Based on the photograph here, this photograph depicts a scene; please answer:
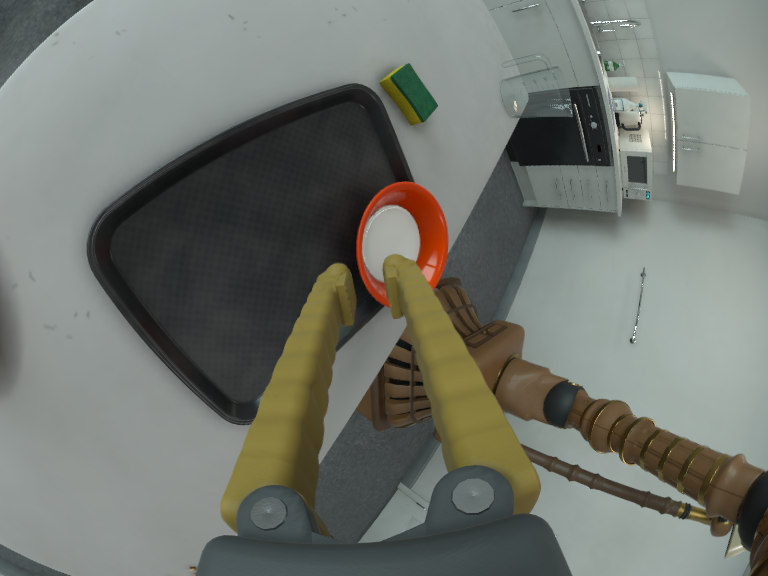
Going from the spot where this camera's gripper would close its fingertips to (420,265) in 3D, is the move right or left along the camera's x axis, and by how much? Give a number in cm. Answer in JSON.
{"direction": "right", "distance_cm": 6.2}

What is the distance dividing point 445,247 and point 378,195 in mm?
134

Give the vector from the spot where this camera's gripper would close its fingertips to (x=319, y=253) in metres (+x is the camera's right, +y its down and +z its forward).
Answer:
(-0.059, -0.036, 0.082)

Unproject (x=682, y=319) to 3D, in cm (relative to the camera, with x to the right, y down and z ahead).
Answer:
(210.0, 22.2, 126.6)

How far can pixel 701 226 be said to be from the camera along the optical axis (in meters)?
1.381

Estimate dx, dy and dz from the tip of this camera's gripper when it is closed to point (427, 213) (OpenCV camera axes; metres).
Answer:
(0.069, -0.096, 0.140)

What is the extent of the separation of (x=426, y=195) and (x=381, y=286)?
0.127 metres

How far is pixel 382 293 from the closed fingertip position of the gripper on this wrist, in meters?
0.107

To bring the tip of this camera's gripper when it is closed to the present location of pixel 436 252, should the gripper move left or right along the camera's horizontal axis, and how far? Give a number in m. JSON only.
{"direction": "right", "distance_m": 0.084}

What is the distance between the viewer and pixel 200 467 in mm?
248

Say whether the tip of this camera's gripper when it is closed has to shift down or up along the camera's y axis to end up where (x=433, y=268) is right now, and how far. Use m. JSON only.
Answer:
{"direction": "up", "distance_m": 0.024}

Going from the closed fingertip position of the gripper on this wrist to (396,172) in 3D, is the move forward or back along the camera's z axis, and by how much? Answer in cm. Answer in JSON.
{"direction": "forward", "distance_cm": 12.7}

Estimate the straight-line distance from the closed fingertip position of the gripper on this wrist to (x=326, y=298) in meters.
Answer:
0.057

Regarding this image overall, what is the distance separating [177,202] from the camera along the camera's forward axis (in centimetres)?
20.6

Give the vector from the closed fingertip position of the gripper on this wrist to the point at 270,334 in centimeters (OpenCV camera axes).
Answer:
(-10.9, 5.2, 5.8)

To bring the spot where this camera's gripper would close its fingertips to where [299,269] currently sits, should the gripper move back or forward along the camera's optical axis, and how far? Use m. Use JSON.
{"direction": "forward", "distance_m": 0.069}

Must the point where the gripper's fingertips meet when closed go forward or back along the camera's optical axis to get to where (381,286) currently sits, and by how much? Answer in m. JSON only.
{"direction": "forward", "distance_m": 0.123}

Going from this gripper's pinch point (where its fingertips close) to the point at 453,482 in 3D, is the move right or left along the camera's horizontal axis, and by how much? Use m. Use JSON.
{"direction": "right", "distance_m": 0.027}

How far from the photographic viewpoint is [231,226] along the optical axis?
0.805 feet

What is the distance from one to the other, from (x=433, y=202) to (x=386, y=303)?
5.64 inches
